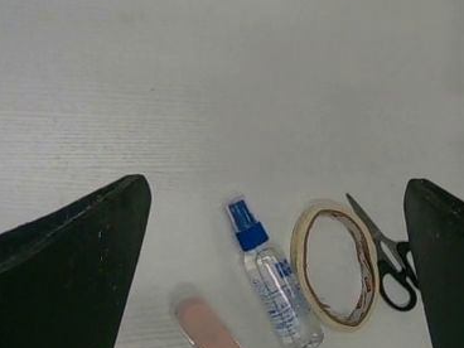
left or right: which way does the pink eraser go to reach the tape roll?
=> right
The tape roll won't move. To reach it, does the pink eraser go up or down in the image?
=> up
